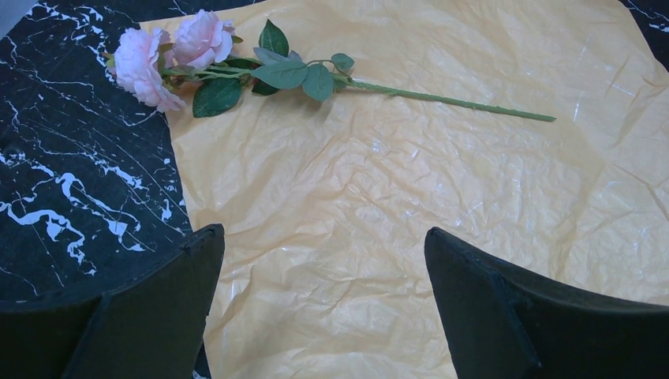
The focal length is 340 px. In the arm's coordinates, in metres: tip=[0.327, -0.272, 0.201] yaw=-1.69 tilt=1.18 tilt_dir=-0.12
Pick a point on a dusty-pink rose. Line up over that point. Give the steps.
Dusty-pink rose: at (138, 54)
Spot straight below the gripper: (321, 267)
Offset right in the image ~ -0.157 m
Offset up in the image ~ 0.168 m
Image right, in the arm's axes = (cos(yaw), sin(yaw)) = (cos(-1.69), sin(-1.69)) = (-0.119, -0.993)
Image up, in the arm's axes = (-sin(yaw), cos(yaw)) = (0.993, -0.119)
Move = offset right * image right + offset up * image up = -0.157 * (-0.119, -0.993) + 0.168 * (0.993, -0.119) = (0.186, 0.136) m
New position = tip + move = (0.327, -0.272) + (0.186, 0.136) = (0.513, -0.136) m
Distance to move = sqrt(0.186**2 + 0.136**2) = 0.230 m
Lined up before the move (within 0.02 m)? 0.230 >= 0.02, so no
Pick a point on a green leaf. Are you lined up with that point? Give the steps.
Green leaf: at (217, 96)
Spot straight below the gripper: (321, 267)
Offset right in the image ~ -0.112 m
Offset up in the image ~ 0.175 m
Image right, in the arm's axes = (cos(yaw), sin(yaw)) = (cos(-1.69), sin(-1.69)) = (-0.119, -0.993)
Image up, in the arm's axes = (-sin(yaw), cos(yaw)) = (0.993, -0.119)
Move = offset right * image right + offset up * image up = -0.112 * (-0.119, -0.993) + 0.175 * (0.993, -0.119) = (0.187, 0.090) m
New position = tip + move = (0.327, -0.272) + (0.187, 0.090) = (0.514, -0.182) m
Distance to move = sqrt(0.187**2 + 0.090**2) = 0.208 m
Lined up (within 0.02 m)? 0.208 >= 0.02, so no
